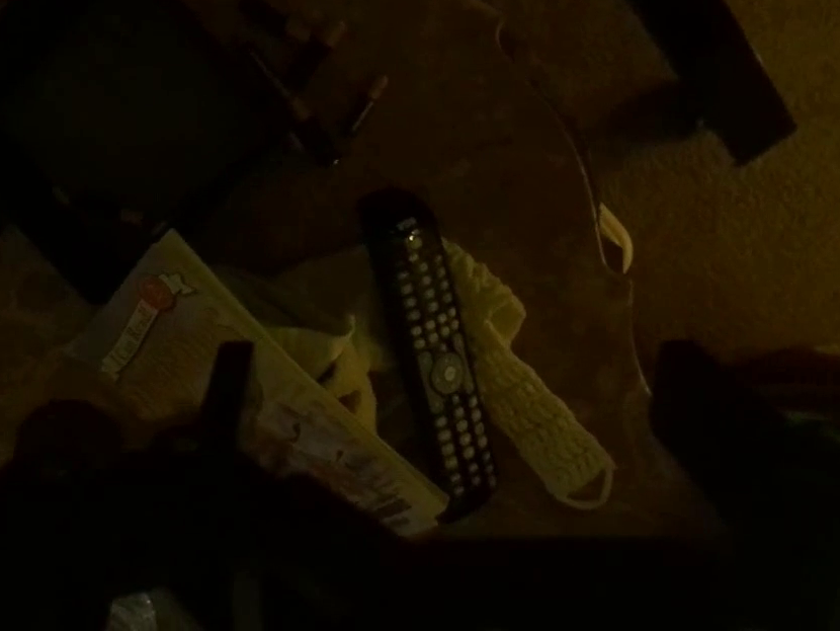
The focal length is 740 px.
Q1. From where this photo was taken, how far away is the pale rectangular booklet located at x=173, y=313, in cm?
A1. 44.2 cm

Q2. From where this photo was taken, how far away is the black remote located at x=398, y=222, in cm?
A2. 43.1 cm

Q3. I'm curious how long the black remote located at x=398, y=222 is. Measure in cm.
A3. 20.6 cm

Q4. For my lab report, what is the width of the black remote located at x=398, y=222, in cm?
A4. 4.6 cm

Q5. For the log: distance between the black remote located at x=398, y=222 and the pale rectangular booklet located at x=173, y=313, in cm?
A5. 14.3 cm

